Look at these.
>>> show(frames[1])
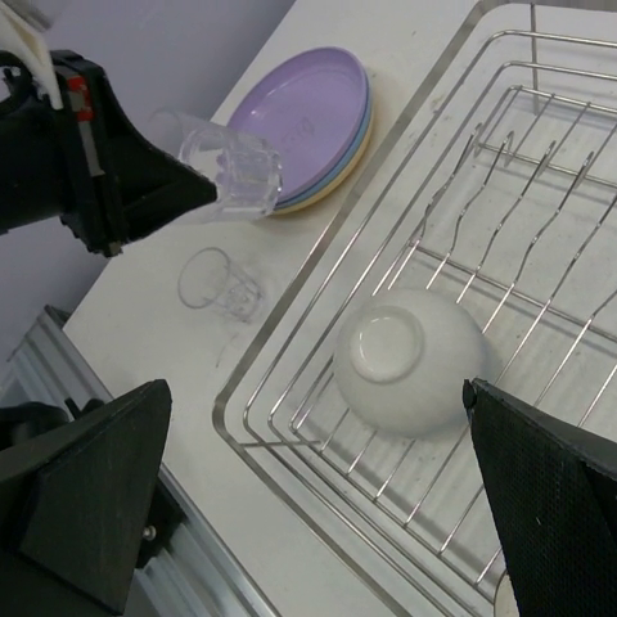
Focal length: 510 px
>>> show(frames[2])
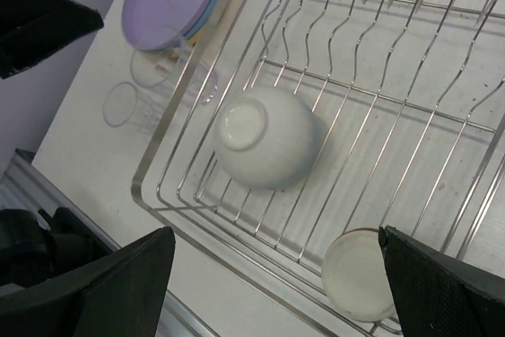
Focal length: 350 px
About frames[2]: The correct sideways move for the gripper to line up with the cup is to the right.
